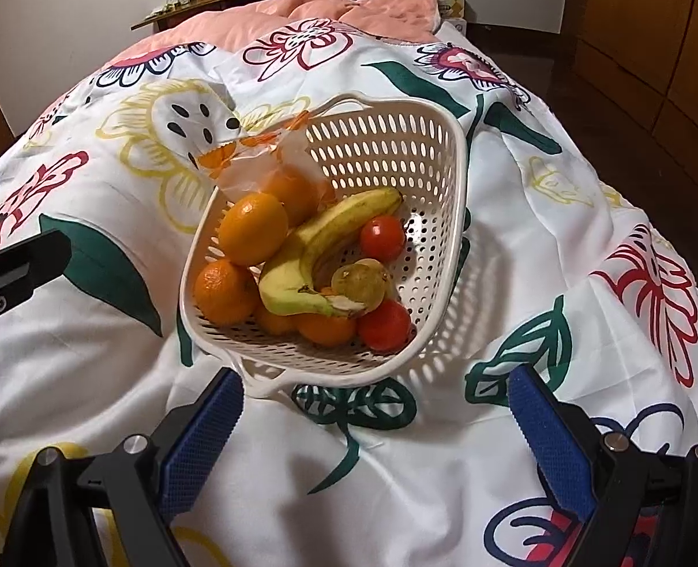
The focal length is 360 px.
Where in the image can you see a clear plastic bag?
[275,167]

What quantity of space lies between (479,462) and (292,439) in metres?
0.09

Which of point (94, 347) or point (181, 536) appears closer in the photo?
point (181, 536)

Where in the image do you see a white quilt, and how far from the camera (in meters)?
[425,467], 0.151 meters

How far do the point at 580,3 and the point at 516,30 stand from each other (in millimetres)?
692

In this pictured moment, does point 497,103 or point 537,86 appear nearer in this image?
point 497,103

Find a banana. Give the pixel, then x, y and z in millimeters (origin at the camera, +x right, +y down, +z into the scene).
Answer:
[333,242], at (-10, -26, 227)

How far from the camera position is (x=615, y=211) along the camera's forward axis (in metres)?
0.28

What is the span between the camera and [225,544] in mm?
107

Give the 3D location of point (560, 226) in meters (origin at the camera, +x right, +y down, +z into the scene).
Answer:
(0.157, -0.041, 0.227)

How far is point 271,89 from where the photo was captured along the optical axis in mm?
394

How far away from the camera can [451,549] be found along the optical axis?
4.97 inches

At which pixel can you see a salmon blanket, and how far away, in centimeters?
[333, 8], 76.4 centimeters

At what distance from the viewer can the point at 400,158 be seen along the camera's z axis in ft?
0.74

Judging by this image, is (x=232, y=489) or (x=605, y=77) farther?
(x=605, y=77)

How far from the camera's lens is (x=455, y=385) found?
0.15 meters

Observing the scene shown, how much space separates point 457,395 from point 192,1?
2.93 meters

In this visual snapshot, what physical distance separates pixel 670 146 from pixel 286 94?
1771mm

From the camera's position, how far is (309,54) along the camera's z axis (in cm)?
40.3

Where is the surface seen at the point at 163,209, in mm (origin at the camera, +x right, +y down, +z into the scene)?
(-129, -50, 218)

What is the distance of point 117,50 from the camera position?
208.8 cm

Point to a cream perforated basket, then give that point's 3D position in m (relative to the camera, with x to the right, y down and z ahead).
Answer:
(431,161), at (0.052, -0.078, 0.213)
